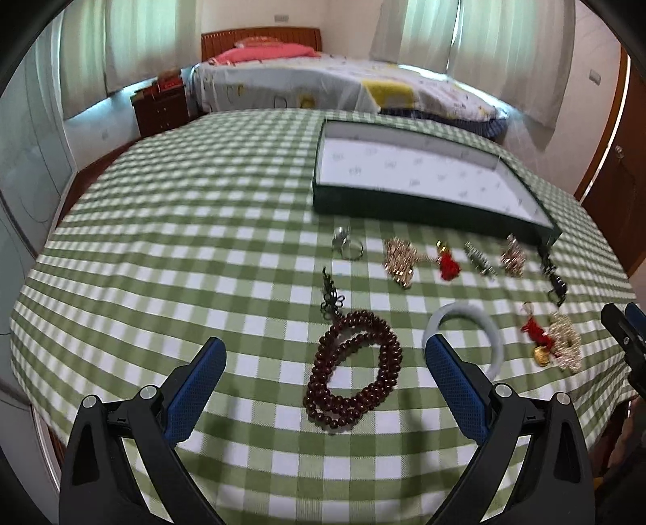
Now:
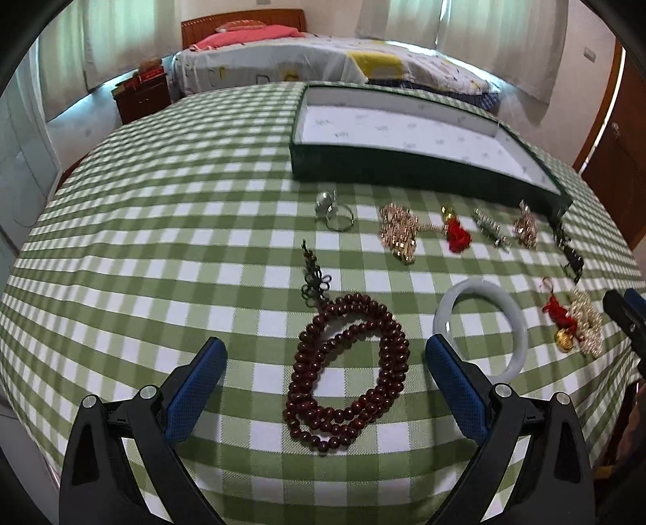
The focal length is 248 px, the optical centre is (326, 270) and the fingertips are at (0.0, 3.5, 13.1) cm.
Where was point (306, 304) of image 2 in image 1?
[324, 317]
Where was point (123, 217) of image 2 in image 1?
[159, 231]
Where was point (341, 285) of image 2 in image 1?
[351, 303]
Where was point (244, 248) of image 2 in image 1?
[274, 270]
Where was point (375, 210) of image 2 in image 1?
[381, 242]
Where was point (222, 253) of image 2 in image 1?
[254, 272]
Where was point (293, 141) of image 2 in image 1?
[315, 181]
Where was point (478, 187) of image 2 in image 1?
[472, 223]
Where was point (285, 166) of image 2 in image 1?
[306, 199]
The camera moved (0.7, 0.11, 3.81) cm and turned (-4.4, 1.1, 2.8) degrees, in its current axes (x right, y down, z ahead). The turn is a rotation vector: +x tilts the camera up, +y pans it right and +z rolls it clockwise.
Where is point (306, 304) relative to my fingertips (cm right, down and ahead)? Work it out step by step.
In image 1: (324, 317)
Lens distortion: small
Without the rotation = (324, 317) rotated by (4.4, -1.1, -2.8) degrees = (321, 298)
Disparity in x = 321 - 306 = 15 px
Pixels from centre = 321 - 326 = -5 px
Depth = (focal length * move right - pixels from centre * move ahead) / disparity = (248 * 0.7 - (-5) * 3.81) / 15 = (173.6 - (-19.05)) / 15 = 192.65 / 15 = 12.8 cm
Right of the camera = (x - centre x) * depth / focal length = (306 - 326) * 12.8 / 248 = -1.0 cm
Down from the camera = (y - centre y) * depth / focal length = (304 - 270) * 12.8 / 248 = 1.8 cm
Offset = (right, down, depth) - fingertips = (-1.0, 1.8, 12.8) - (0.0, 3.5, 13.1) = (-1.0, -1.7, -0.3) cm
Between the fingers? maybe
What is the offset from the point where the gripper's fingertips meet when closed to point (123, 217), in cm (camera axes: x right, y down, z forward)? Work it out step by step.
In image 1: (159, 231)
Lens distortion: too large to triangulate
Estimated depth ≈ 16.6 cm
Right of the camera ≈ -18.6 cm
Down from the camera ≈ -4.8 cm
Offset = (right, down, depth) - fingertips = (-18.6, -4.8, 16.6) - (0.0, 3.5, 13.1) = (-18.6, -8.3, 3.5) cm
Between the fingers? no
